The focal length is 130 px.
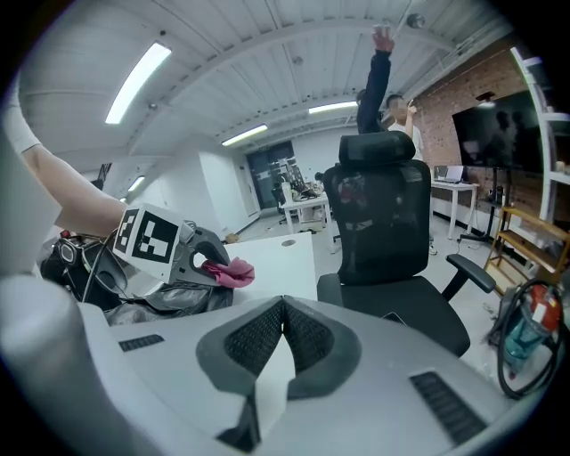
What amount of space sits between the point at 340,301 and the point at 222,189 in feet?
12.074

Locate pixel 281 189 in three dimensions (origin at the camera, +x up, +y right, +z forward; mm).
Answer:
(1050, -56, 3294)

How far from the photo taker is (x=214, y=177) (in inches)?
118.30

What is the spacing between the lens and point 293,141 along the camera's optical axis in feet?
12.743

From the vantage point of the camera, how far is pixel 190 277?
0.186 metres

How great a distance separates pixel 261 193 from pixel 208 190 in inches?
88.32

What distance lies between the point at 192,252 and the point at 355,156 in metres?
0.639

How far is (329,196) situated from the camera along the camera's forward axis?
565 mm

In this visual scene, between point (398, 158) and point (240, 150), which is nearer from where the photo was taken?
point (398, 158)

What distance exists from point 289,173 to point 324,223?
145.0 cm

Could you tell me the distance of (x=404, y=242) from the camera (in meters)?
0.481

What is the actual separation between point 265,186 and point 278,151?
4.243ft

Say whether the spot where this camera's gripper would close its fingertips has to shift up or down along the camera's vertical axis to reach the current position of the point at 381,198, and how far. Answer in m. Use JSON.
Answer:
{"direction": "up", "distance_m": 0.192}

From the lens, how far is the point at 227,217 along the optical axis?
3.394 m

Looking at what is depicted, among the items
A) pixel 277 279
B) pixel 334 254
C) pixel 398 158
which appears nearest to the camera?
pixel 277 279

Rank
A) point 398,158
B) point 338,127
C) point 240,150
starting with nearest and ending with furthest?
point 398,158 < point 338,127 < point 240,150

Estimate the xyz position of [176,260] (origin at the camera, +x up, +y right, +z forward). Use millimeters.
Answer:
(-45, -163, 170)

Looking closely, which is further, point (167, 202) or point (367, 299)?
point (167, 202)

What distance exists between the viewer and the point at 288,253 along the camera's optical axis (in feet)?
1.474

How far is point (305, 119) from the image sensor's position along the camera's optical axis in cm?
305.7

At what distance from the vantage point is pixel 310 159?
13.040 feet

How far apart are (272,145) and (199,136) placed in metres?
2.437

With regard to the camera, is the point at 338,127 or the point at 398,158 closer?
the point at 398,158

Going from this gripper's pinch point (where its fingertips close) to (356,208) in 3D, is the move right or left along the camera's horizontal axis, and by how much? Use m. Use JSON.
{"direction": "right", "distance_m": 0.317}

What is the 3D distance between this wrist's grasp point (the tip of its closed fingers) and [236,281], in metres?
0.156

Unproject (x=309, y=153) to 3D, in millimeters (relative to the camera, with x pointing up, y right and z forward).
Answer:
(2474, 811, 3911)

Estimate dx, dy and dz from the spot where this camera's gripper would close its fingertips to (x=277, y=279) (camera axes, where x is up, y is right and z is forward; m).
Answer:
(-0.070, -0.010, 0.225)
